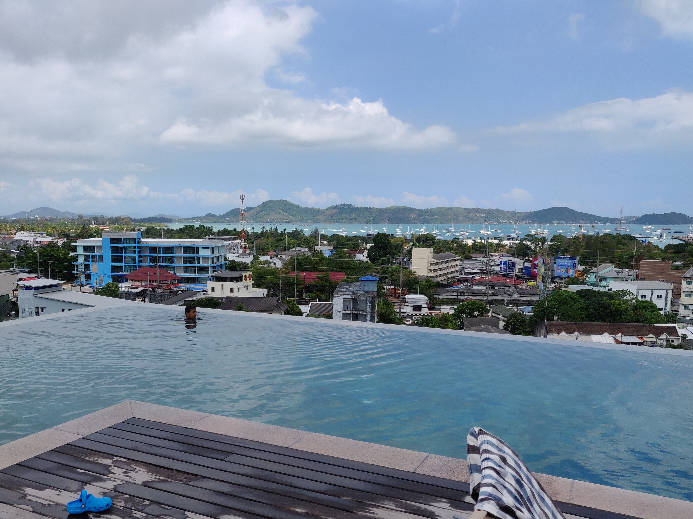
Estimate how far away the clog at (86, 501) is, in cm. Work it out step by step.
Endpoints: (66, 505), (112, 500)
Physical size ≈ 23.5 cm
Apparent size = √((112 − 66)² + (505 − 500)²) = 46 px
Focal length ≈ 600 px
Distance from the camera = focal length × physical size ÷ apparent size = 600 × 23.5 ÷ 46 = 306.5 cm
